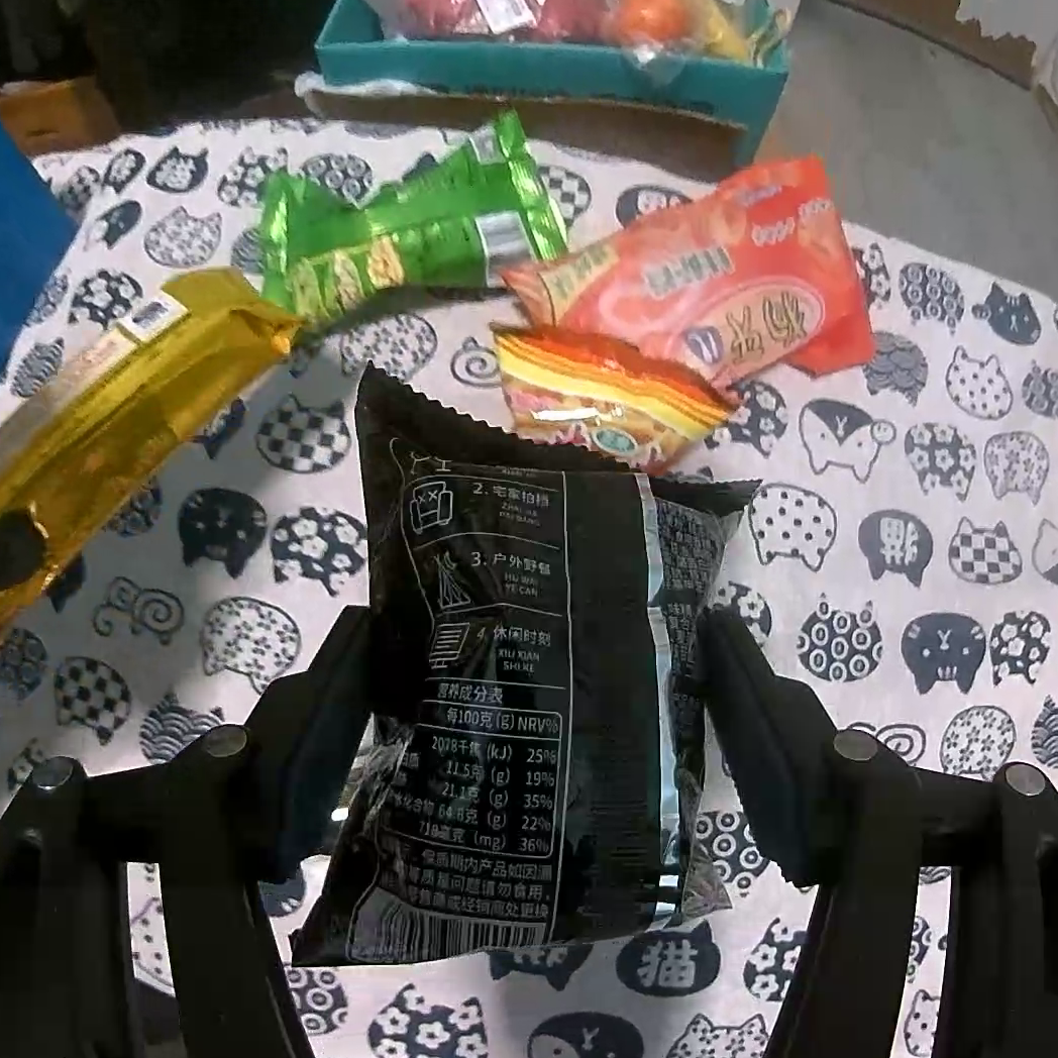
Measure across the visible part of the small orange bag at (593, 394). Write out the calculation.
True size ≈ 7.0 cm
Opposite edges: (499, 369), (716, 428)
Apparent size = √((716 − 499)² + (428 − 369)²) = 225 px
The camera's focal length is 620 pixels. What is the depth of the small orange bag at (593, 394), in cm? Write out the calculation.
Distance from the camera = focal length × true size ÷ apparent size = 620 × 7.0 ÷ 225 = 19.3 cm
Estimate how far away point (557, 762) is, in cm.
7.8
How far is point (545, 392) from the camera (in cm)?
18.8
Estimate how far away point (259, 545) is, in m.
0.230
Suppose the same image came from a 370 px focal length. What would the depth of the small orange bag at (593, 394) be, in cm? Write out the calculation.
Distance from the camera = focal length × true size ÷ apparent size = 370 × 7.0 ÷ 225 = 11.5 cm
